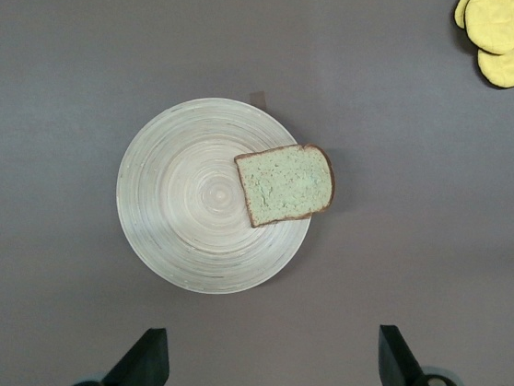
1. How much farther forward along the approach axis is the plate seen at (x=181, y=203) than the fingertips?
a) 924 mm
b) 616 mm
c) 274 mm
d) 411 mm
d
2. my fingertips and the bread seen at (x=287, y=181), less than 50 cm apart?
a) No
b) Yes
b
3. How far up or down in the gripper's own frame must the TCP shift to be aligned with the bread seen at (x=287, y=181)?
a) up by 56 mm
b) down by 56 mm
a
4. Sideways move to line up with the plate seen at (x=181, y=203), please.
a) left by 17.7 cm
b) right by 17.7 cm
a
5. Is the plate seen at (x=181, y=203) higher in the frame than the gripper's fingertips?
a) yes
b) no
a
